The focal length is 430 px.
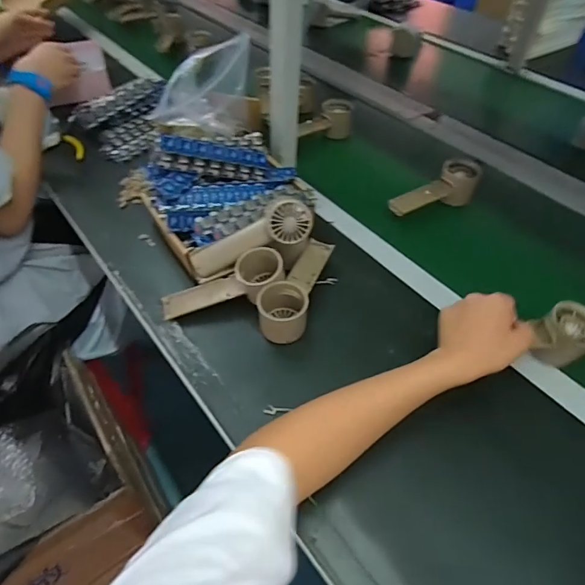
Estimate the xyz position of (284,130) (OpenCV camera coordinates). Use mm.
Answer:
(-12, -248, 655)

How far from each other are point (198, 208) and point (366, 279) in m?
0.24

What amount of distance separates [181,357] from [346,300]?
223 millimetres

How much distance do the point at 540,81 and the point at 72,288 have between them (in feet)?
3.75

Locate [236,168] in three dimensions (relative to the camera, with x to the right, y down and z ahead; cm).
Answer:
(-7.9, -17.3, 59.6)

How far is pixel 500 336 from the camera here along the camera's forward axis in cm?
42.1

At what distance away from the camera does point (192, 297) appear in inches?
21.38

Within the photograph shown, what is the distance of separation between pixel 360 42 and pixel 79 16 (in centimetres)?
77.6

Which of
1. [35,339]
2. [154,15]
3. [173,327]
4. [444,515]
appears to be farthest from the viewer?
[154,15]

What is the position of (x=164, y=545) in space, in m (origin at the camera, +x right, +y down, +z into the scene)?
(-0.066, 0.131, 0.221)

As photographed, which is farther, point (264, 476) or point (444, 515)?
point (444, 515)

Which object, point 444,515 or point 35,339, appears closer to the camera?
point 444,515

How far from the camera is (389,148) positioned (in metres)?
0.84

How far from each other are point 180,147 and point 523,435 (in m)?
0.53

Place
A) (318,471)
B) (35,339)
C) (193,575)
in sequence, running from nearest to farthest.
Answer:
(193,575) → (318,471) → (35,339)

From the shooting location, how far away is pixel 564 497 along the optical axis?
0.43 m

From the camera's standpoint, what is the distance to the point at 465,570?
0.39 metres

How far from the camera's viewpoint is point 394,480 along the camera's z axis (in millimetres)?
445

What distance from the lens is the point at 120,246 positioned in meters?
0.66

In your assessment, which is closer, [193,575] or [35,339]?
[193,575]

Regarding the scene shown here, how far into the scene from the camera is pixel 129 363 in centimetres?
115.0

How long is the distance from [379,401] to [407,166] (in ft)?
1.94

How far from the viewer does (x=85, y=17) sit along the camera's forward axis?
1.16m
